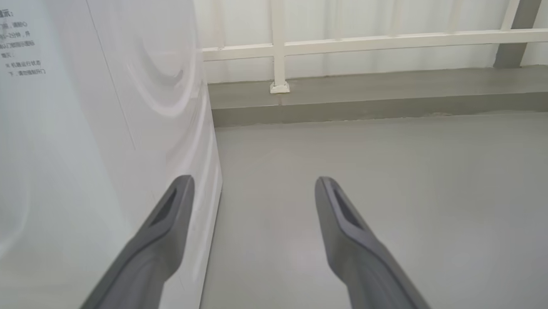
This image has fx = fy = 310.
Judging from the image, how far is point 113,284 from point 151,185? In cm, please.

They're about 31.2cm apart.

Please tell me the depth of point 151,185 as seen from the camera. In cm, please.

It's 35.6cm away.

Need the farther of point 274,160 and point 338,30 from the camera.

That would be point 338,30.

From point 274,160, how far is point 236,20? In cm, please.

The distance is about 53.8cm.

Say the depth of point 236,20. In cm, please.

Around 110.4cm.

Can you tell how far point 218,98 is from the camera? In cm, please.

Roughly 116.5cm from the viewpoint.

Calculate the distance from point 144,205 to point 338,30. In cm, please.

They're about 101.1cm apart.

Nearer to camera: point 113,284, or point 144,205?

Should be point 113,284.

